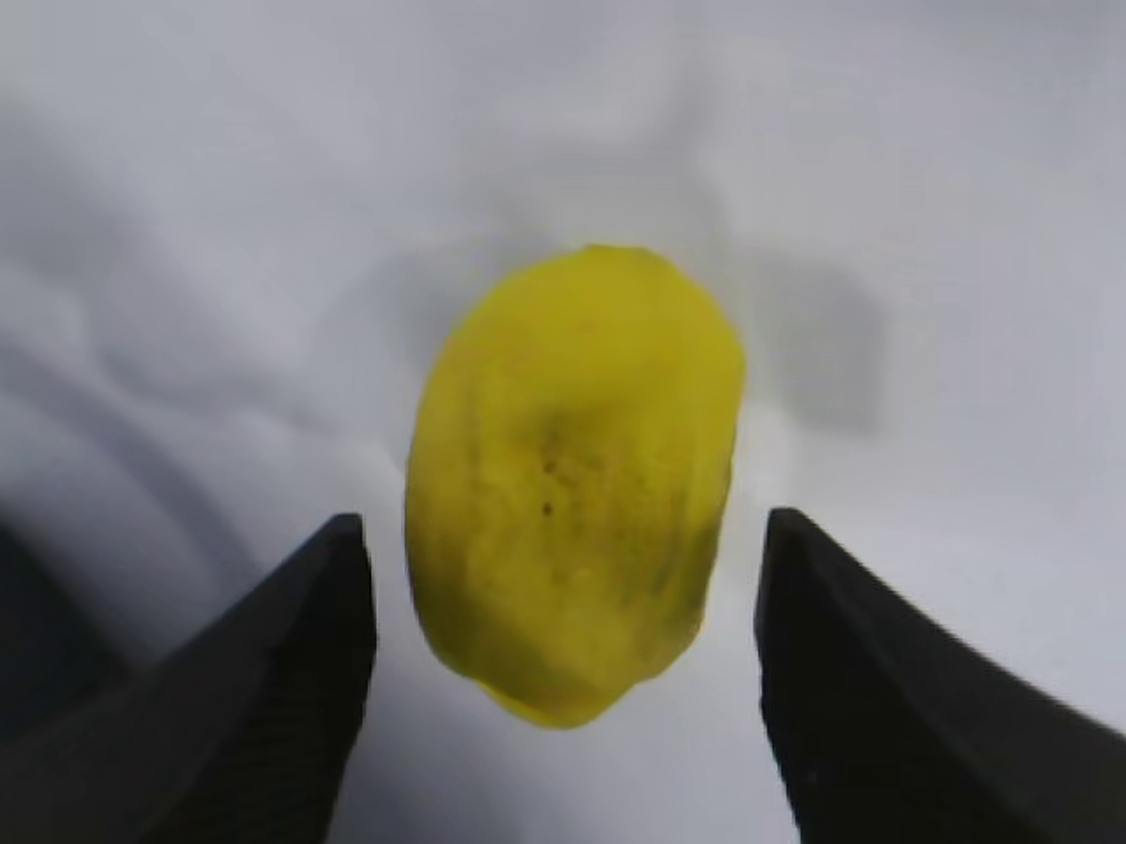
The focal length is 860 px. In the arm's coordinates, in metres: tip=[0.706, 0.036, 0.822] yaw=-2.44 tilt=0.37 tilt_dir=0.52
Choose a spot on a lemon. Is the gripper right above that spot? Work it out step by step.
Lemon: at (572, 477)
Spot straight below the gripper: (558, 570)
Offset right in the image ≈ 0.006 m
Offset up in the image ≈ 0.021 m
Image right, in the arm's axes = (cos(yaw), sin(yaw)) = (cos(-2.44), sin(-2.44)) = (-0.764, -0.645)
Image up, in the arm's axes = (-sin(yaw), cos(yaw)) = (0.645, -0.764)
Move = offset right × image right + offset up × image up = 0.006 × (-0.764, -0.645) + 0.021 × (0.645, -0.764) = (0.009, -0.020) m
Target = tip + move = (0.706, 0.036) + (0.009, -0.020) = (0.715, 0.016) m
Distance to move = √(0.009² + (-0.020)²) = 0.022 m
Lined up (within 0.02 m)? 0.022 ≥ 0.02, so no
